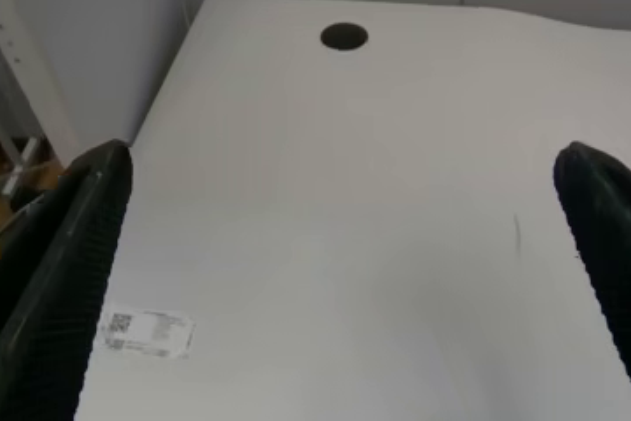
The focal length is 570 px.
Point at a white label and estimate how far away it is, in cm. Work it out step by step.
Pixel: (149, 332)
Endpoints: (142, 353), (150, 312)
Size in the image = sqrt((150 - 142)^2 + (353 - 312)^2) = 42 px
Real size: about 3.3 cm
Distance = focal length * real size / size in the image = 570 * 3.3 / 42 = 44.8 cm
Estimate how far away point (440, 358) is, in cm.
43.0
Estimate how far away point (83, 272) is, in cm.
9.3
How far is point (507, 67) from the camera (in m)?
0.65
